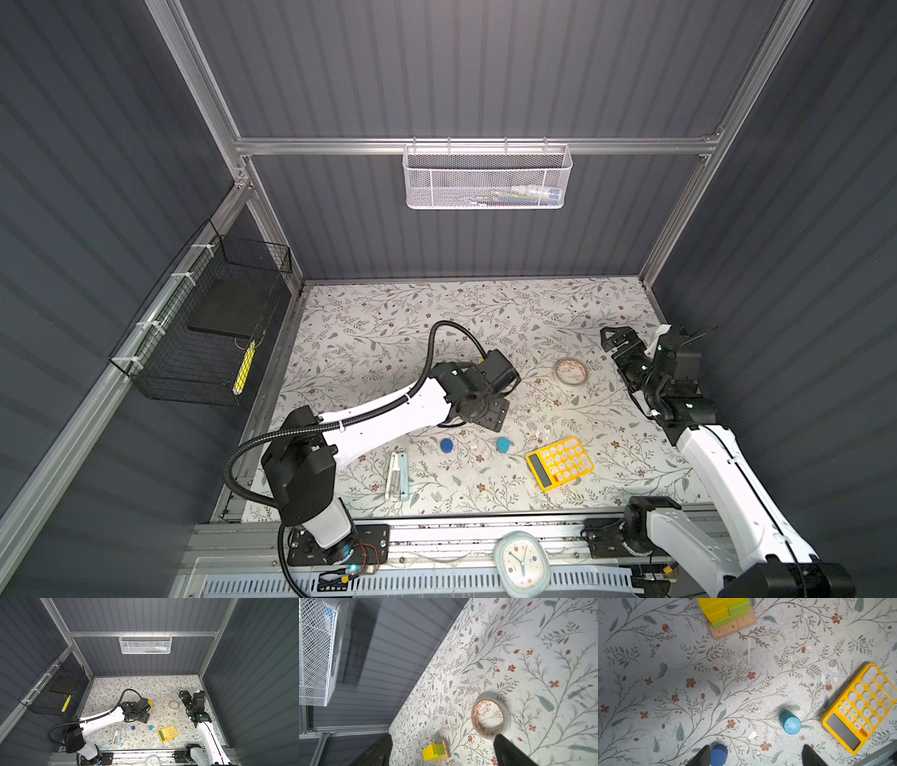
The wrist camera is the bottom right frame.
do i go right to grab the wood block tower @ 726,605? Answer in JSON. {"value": false}
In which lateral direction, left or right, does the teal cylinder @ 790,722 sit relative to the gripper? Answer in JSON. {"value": "right"}
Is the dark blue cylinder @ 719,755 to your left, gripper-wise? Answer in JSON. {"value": true}
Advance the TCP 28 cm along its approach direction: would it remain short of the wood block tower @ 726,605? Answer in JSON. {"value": false}
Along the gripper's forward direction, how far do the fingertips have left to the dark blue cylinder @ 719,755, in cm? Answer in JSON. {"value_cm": 6.8}
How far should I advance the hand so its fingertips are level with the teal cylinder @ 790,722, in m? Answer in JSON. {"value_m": 0.081}
